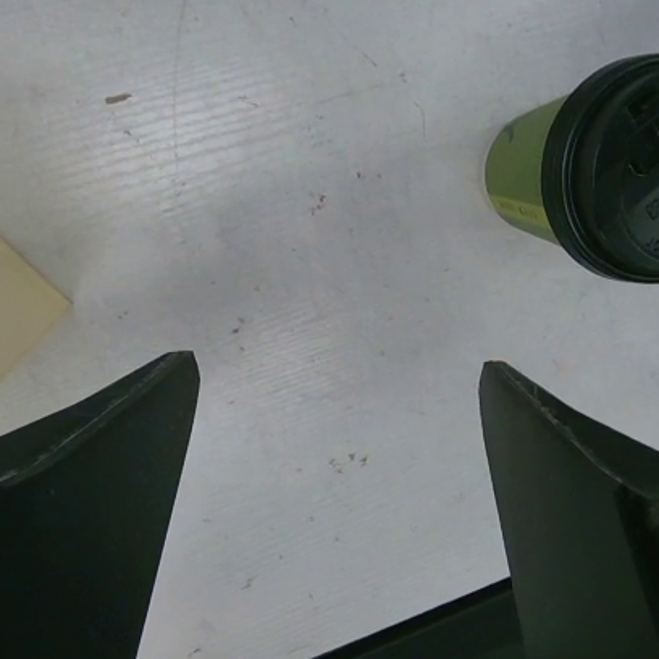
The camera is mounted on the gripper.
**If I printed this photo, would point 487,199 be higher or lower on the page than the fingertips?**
higher

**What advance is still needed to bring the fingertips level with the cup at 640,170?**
0.107m

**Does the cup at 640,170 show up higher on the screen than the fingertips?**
yes

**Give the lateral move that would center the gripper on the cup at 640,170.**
0.110m right

